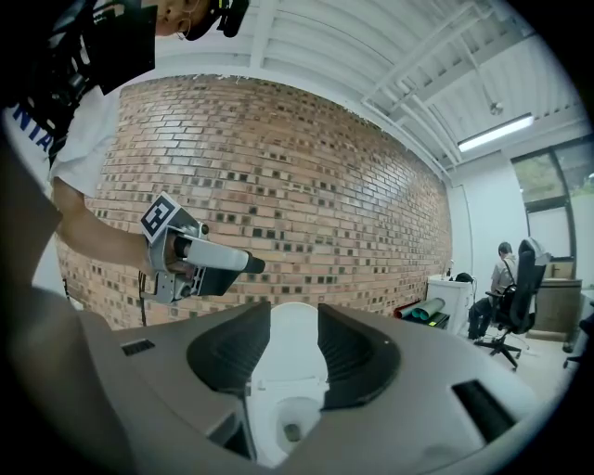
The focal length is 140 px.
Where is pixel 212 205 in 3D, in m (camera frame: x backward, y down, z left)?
(-0.688, -0.154, 0.432)

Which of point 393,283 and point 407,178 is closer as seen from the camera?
point 393,283

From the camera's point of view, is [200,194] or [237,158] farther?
[237,158]

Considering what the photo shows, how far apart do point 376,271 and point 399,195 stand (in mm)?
815

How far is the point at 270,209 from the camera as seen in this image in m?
0.78

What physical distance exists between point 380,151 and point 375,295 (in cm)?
135.0

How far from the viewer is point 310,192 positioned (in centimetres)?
86.6

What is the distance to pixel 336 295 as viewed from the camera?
33.84 inches

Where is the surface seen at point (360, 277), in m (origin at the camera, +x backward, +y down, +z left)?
(-0.929, 0.319, -0.494)

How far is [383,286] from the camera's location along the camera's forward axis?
1002 millimetres

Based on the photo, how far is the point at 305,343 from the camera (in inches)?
22.19

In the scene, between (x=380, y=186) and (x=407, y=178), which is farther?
(x=407, y=178)

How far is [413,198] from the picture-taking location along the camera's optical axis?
4.130 feet

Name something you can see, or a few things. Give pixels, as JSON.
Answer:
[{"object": "bowl", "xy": [290, 421]}, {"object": "upright lid", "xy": [294, 371]}]

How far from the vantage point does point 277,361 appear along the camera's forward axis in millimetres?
520

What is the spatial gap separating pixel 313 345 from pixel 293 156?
1.10m

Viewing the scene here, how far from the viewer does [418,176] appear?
54.11 inches

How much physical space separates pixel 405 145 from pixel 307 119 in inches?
58.28
